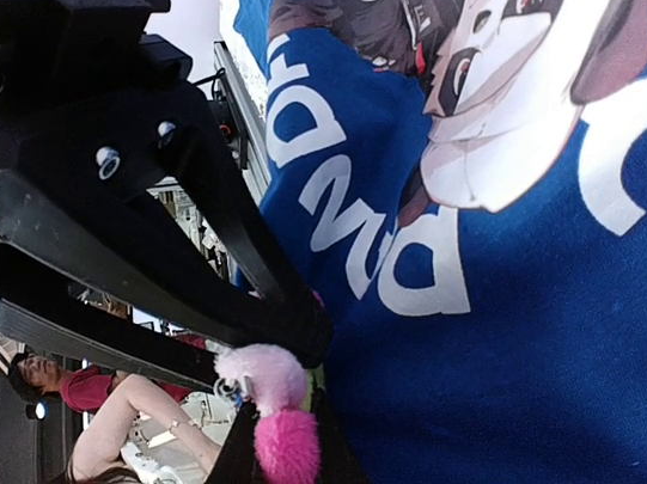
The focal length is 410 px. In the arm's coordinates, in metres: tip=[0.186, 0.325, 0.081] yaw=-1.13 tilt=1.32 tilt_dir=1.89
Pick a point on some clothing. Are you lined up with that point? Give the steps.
Clothing: pixel (461, 62)
Spot straight below the gripper: (366, 386)
Error right in the image ≈ -0.034 m (measured in the arm's xy plane; from this camera angle, the point appears right of the landing spot)
Error up in the image ≈ 0.081 m
Image right, in the arm's axes = (cos(yaw), sin(yaw)) = (cos(-1.13), sin(-1.13)) = (0.427, -0.904)
Image up, in the arm's axes = (-sin(yaw), cos(yaw)) = (0.904, 0.427)
Move = error right * image right + error up * image up = -0.034 * (0.427, -0.904) + 0.081 * (0.904, 0.427) = (0.059, 0.065) m
Goal = tip + move = (0.186, 0.325) + (0.059, 0.065) = (0.245, 0.390) m
Distance to move = sqrt(0.059^2 + 0.065^2) = 0.088 m
Lined up (within 0.02 m)? 0.088 >= 0.02, so no
